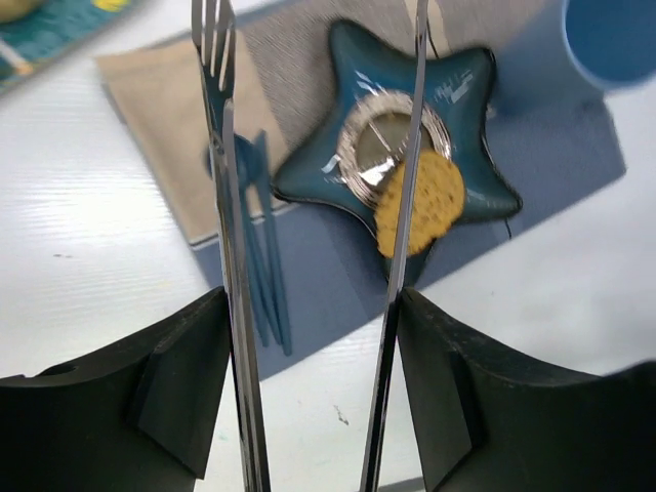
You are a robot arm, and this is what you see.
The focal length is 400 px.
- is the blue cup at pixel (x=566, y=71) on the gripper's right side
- Yes
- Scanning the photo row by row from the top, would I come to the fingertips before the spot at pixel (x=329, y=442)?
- Yes
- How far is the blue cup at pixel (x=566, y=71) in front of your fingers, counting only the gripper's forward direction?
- 0.177 m
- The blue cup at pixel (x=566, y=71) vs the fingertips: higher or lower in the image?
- Higher
